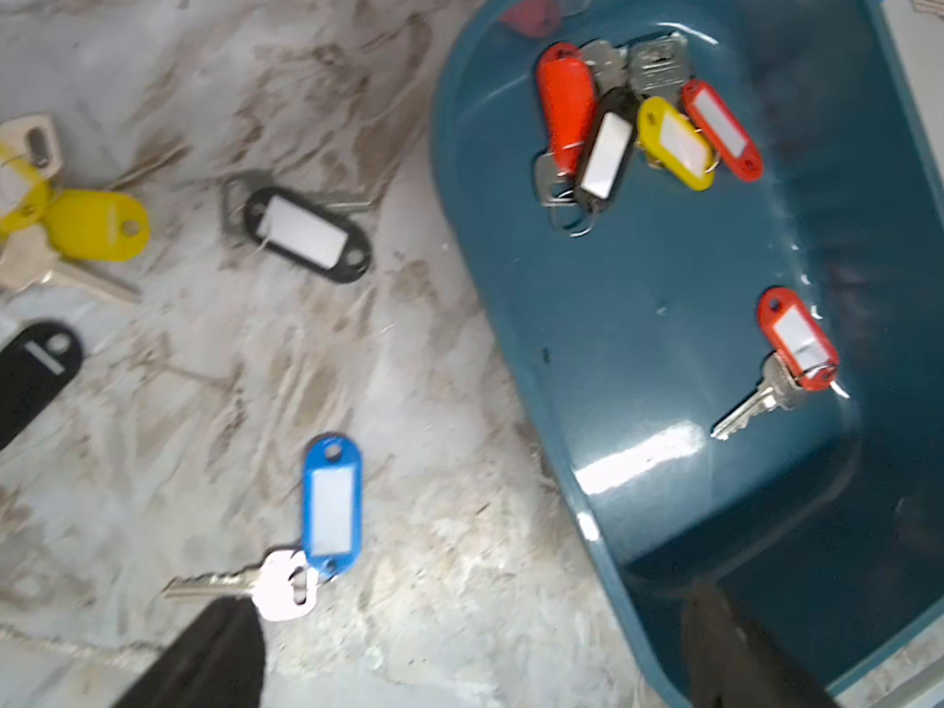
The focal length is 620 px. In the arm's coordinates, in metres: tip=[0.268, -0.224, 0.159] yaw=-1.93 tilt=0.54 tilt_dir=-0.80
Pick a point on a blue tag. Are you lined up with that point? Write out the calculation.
Blue tag: at (335, 460)
Where the gripper would land: (382, 420)
Error right in the picture ≈ -0.018 m
Error up in the picture ≈ -0.012 m
Picture right, in the arm's axes = (cos(yaw), sin(yaw)) = (cos(-1.93), sin(-1.93)) = (-0.352, -0.936)
Picture up, in the arm's axes = (-sin(yaw), cos(yaw)) = (0.936, -0.352)
Move = error right × picture right + error up × picture up = -0.018 × (-0.352, -0.936) + (-0.012) × (0.936, -0.352) = (-0.005, 0.021) m
New position = tip + move = (0.268, -0.224) + (-0.005, 0.021) = (0.263, -0.203) m
Length of the move = √((-0.005)² + 0.021²) = 0.022 m
Lined up (within 0.02 m)? 0.022 ≥ 0.02, so no
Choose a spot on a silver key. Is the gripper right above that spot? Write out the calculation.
Silver key: at (279, 583)
Where the gripper would land: (382, 420)
Error right in the picture ≈ -0.038 m
Error up in the picture ≈ -0.054 m
Picture right, in the arm's axes = (cos(yaw), sin(yaw)) = (cos(-1.93), sin(-1.93)) = (-0.352, -0.936)
Picture up, in the arm's axes = (-sin(yaw), cos(yaw)) = (0.936, -0.352)
Move = error right × picture right + error up × picture up = -0.038 × (-0.352, -0.936) + (-0.054) × (0.936, -0.352) = (-0.037, 0.055) m
New position = tip + move = (0.268, -0.224) + (-0.037, 0.055) = (0.231, -0.169) m
Length of the move = √((-0.037)² + 0.055²) = 0.066 m
Lined up (within 0.02 m)? 0.066 ≥ 0.02, so no
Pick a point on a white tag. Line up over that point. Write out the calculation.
White tag: at (710, 110)
Where the gripper would land: (382, 420)
Error right in the picture ≈ 0.134 m
Error up in the picture ≈ 0.115 m
Picture right, in the arm's axes = (cos(yaw), sin(yaw)) = (cos(-1.93), sin(-1.93)) = (-0.352, -0.936)
Picture up, in the arm's axes = (-sin(yaw), cos(yaw)) = (0.936, -0.352)
Move = error right × picture right + error up × picture up = 0.134 × (-0.352, -0.936) + 0.115 × (0.936, -0.352) = (0.060, -0.166) m
New position = tip + move = (0.268, -0.224) + (0.060, -0.166) = (0.328, -0.390) m
Length of the move = √(0.060² + (-0.166)²) = 0.177 m
Lined up before the move (within 0.02 m)? 0.177 ≥ 0.02, so no
